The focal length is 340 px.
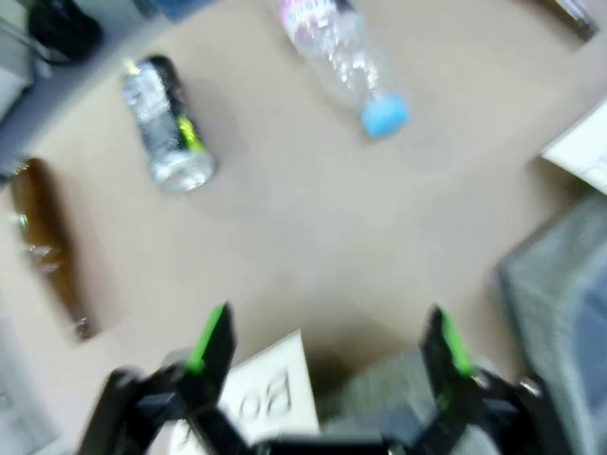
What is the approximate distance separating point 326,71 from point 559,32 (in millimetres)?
245

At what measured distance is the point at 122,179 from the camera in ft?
0.95

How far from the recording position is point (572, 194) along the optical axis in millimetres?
225

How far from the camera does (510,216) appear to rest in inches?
9.24

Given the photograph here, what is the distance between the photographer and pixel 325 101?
26.1cm

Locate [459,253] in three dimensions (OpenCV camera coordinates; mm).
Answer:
(117, 16, 241)

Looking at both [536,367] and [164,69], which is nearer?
[536,367]

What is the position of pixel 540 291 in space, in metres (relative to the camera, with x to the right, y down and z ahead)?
(0.135, 0.034, 0.163)

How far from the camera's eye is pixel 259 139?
0.27 m

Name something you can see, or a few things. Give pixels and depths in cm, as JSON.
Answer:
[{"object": "blue-capped plastic bottle", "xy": [346, 56], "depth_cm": 25.4}]

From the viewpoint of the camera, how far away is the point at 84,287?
11.52 inches

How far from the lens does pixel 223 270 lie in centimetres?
26.9

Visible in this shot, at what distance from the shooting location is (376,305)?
0.821 ft

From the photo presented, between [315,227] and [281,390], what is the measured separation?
0.12 metres

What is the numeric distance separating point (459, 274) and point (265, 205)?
159 millimetres

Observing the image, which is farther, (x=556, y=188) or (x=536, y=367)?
(x=556, y=188)

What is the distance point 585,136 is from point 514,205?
82mm

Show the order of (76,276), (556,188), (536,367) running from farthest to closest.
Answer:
(76,276) > (556,188) > (536,367)
